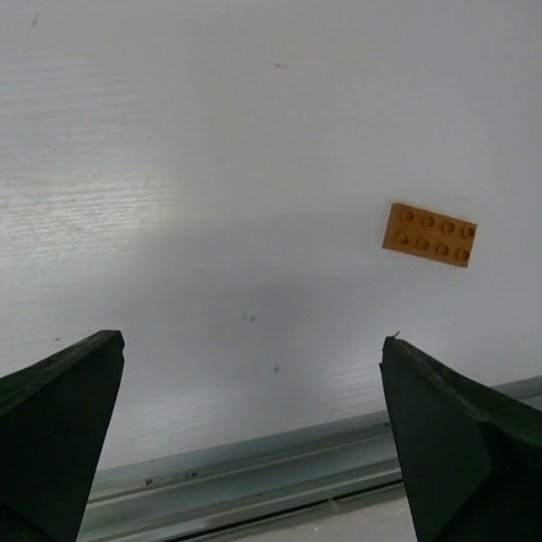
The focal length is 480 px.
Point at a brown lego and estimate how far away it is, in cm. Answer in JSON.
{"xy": [419, 232], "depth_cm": 32.8}
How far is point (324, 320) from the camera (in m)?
0.327
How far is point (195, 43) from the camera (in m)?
0.288
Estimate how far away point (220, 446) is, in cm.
32.3
